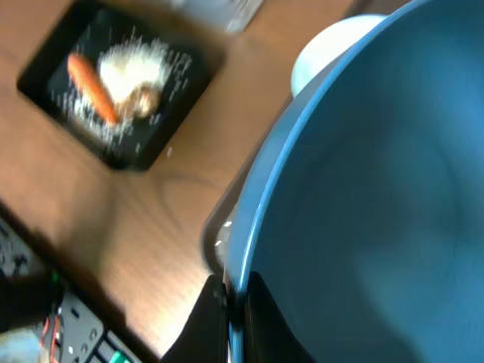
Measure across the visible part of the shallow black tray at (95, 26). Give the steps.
Real size ≈ 18.9 cm
Edges: (74, 135), (151, 28)
Size in pixels = √((151 − 74)² + (135 − 28)²) = 132 px
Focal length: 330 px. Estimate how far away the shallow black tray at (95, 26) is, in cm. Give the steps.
Distance from the camera = focal length × real size ÷ size in pixels = 330 × 18.9 ÷ 132 = 47.2 cm
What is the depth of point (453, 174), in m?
0.157
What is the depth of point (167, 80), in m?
0.443
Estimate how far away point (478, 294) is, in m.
0.155
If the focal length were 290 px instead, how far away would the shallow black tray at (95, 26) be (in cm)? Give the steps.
Distance from the camera = focal length × real size ÷ size in pixels = 290 × 18.9 ÷ 132 = 41.5 cm
